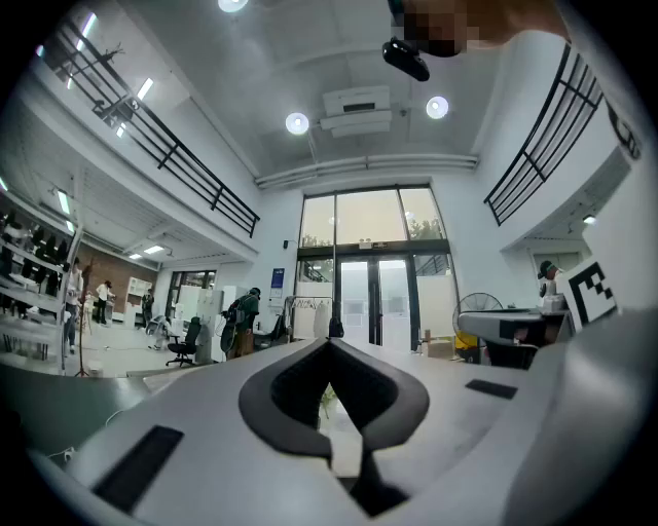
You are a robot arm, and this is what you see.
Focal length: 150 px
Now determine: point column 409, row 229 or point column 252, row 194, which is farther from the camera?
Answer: The more distant is point column 252, row 194.
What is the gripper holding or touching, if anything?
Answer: Nothing that can be seen
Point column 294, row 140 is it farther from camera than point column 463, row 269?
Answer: yes
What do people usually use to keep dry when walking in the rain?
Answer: An umbrella
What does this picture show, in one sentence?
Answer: A wide fisheye view from a gripper shows a bright, high-ceilinged white room with glass doors, railed upper levels and several people in the background.
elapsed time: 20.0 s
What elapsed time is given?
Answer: 20.0 s
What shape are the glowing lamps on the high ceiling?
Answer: Round
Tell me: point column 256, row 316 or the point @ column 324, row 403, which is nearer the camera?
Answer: The point @ column 324, row 403 is nearer the lens.
